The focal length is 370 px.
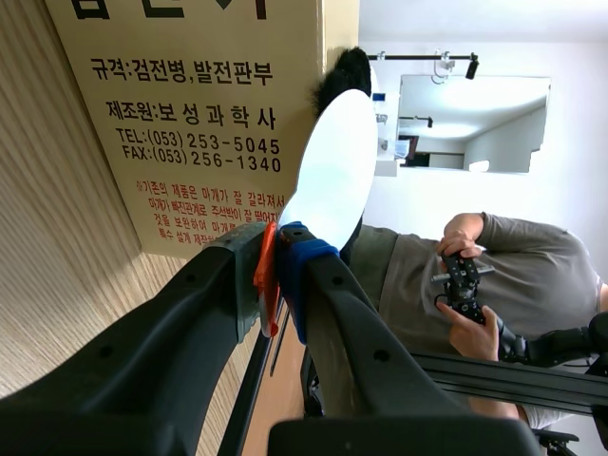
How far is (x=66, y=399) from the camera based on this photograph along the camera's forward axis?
50 millimetres

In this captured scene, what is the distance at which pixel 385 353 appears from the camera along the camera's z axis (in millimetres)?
64

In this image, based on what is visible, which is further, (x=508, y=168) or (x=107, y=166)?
(x=508, y=168)

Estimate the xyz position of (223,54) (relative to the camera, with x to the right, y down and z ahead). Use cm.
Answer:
(-2.9, -5.9, 12.6)

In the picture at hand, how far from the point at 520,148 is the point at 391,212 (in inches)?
34.94

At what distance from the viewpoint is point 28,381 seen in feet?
0.466

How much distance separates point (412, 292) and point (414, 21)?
65.88 inches

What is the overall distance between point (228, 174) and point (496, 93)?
2.571m

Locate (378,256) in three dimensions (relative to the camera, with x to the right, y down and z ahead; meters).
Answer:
(0.204, 0.092, 1.103)

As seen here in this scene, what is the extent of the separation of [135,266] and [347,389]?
0.556ft

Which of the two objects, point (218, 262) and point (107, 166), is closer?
point (218, 262)

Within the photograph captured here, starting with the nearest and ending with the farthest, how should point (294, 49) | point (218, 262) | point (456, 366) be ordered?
point (218, 262), point (294, 49), point (456, 366)

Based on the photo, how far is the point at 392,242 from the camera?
3.696 ft

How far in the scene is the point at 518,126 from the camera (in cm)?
231.8

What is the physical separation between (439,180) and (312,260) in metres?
2.444

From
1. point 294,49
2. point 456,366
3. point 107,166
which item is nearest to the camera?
point 294,49

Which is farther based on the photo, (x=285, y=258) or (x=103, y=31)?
(x=103, y=31)

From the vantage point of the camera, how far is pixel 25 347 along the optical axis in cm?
13.9

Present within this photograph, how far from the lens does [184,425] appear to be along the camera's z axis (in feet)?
0.230

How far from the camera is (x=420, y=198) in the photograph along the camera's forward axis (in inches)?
94.66

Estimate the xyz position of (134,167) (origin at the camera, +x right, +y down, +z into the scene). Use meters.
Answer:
(-0.079, -0.026, 0.167)

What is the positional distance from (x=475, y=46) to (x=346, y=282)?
2584 mm

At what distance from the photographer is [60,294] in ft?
0.502
